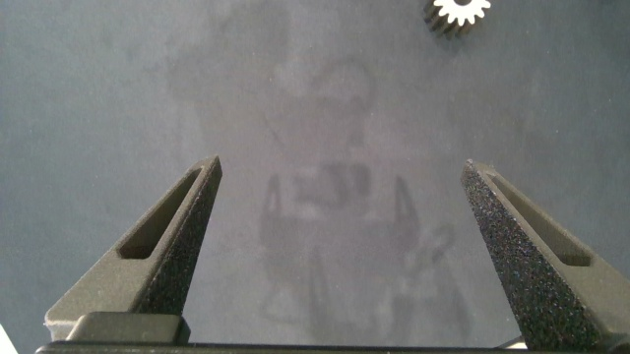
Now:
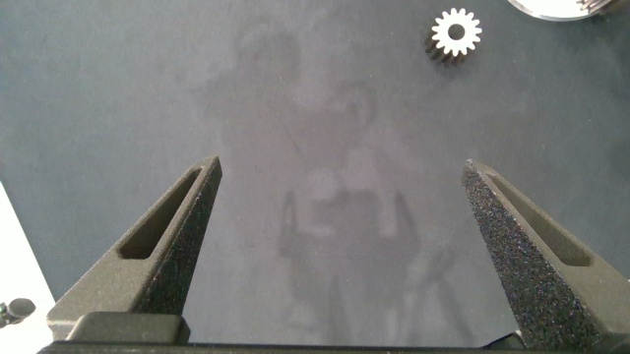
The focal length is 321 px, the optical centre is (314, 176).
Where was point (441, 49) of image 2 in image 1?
[444, 17]
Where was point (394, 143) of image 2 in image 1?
[388, 129]
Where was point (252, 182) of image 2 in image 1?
[224, 178]
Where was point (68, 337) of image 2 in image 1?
on the gripper
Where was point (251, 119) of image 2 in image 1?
[220, 104]
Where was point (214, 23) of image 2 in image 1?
out of view
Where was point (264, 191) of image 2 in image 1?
[238, 188]
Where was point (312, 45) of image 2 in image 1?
[290, 14]
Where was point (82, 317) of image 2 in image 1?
on the gripper
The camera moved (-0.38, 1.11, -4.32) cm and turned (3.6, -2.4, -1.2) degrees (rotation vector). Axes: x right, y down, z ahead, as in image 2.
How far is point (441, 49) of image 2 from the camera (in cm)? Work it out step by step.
In image 1: (444, 17)
Lens distortion: small
With the camera's turn undone = (444, 17) rotated by (-3.6, 2.4, 1.2) degrees = (459, 42)
Parallax in x = 459 - 441 = 18 px
Pixels from centre = 459 - 314 = 145 px
Depth = (focal length × move right - pixels from centre × move ahead) / parallax = (321 × (-0.38) - 145 × (-4.32)) / 18 = (-121.98 - (-626.4)) / 18 = 504.42 / 18 = 28.0 cm
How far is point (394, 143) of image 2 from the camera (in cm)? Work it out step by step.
In image 1: (388, 129)
Lens distortion: small
With the camera's turn undone = (388, 129) rotated by (-3.6, 2.4, 1.2) degrees = (402, 151)
Parallax in x = 402 - 394 = 8 px, too small to triangulate
Depth by eye ≈ 30.8 cm
